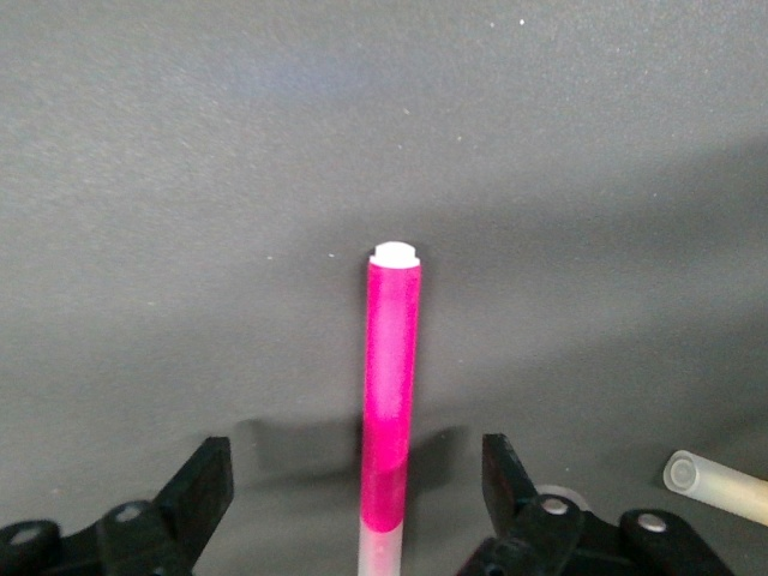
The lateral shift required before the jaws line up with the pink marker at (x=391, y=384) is 1.2 centimetres right.
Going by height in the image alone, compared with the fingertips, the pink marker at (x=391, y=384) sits higher.
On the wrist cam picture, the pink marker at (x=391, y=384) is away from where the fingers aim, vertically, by 3.5 centimetres up.
